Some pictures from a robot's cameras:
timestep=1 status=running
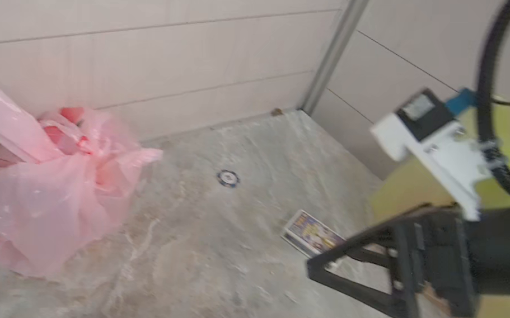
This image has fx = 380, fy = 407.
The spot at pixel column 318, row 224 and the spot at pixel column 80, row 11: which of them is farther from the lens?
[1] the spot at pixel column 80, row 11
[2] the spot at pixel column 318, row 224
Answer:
[2] the spot at pixel column 318, row 224
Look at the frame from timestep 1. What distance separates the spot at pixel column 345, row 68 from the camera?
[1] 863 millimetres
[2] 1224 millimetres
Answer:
[1] 863 millimetres
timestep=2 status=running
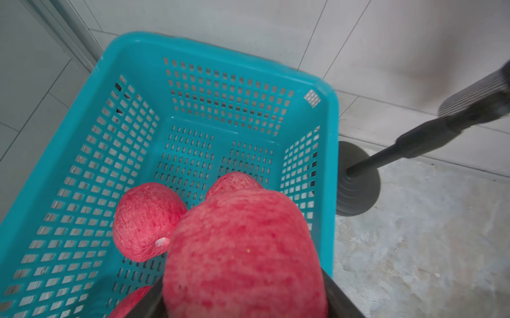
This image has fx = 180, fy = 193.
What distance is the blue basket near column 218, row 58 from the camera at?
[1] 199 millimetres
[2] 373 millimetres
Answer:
[1] 199 millimetres
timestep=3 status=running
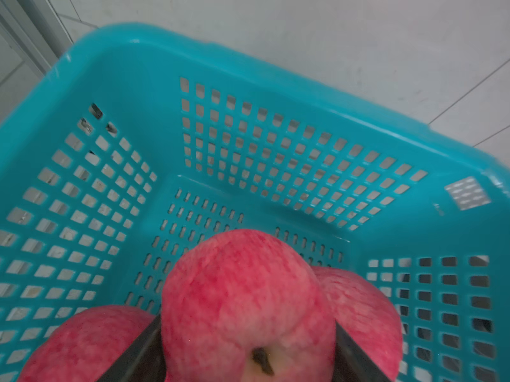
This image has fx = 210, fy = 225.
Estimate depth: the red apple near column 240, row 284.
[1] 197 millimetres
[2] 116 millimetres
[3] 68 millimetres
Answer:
[3] 68 millimetres
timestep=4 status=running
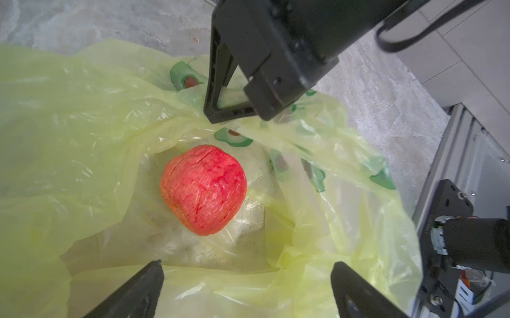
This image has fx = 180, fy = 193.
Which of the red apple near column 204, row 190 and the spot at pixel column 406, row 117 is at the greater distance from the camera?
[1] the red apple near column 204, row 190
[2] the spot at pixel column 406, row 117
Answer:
[2] the spot at pixel column 406, row 117
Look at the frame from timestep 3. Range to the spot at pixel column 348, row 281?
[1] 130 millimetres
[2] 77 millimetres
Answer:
[1] 130 millimetres
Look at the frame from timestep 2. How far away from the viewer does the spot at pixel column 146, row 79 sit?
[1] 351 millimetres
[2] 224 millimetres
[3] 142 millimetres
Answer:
[2] 224 millimetres
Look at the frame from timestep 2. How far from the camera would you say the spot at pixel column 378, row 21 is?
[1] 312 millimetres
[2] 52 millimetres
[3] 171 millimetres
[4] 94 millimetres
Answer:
[3] 171 millimetres
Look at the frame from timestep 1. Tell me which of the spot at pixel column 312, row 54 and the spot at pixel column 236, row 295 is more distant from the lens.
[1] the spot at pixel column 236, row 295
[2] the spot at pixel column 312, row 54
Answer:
[2] the spot at pixel column 312, row 54
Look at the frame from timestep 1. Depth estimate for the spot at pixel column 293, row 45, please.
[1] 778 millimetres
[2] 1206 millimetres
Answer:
[1] 778 millimetres
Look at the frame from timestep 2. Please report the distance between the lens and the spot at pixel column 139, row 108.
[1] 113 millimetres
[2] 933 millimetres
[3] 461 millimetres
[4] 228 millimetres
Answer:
[4] 228 millimetres
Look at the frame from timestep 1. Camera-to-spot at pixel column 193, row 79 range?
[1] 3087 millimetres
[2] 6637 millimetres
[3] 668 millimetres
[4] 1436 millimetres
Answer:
[3] 668 millimetres
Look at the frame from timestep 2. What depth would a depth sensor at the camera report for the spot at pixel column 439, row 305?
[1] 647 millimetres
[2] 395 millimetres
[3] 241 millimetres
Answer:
[3] 241 millimetres
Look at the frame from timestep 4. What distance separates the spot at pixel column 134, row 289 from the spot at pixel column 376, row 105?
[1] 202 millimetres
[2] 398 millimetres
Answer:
[2] 398 millimetres
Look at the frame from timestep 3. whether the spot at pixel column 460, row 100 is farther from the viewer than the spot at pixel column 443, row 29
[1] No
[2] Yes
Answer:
[2] Yes
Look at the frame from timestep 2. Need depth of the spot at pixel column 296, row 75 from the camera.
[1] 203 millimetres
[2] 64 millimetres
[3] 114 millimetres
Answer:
[1] 203 millimetres
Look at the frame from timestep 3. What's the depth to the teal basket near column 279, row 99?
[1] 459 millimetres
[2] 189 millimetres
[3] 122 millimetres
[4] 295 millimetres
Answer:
[3] 122 millimetres
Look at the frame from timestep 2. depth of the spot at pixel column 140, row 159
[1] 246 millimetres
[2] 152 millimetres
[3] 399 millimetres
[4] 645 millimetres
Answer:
[1] 246 millimetres
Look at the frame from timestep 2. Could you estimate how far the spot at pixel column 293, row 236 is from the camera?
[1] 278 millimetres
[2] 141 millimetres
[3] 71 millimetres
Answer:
[3] 71 millimetres
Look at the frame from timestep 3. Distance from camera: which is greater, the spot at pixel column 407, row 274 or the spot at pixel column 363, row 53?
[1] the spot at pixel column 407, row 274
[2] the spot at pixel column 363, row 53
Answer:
[1] the spot at pixel column 407, row 274
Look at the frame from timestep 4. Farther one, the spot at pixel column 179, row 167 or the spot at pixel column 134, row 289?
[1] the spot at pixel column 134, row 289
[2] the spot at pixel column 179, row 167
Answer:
[2] the spot at pixel column 179, row 167
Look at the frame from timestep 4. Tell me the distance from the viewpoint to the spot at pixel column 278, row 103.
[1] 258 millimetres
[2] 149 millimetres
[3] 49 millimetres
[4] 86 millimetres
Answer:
[4] 86 millimetres
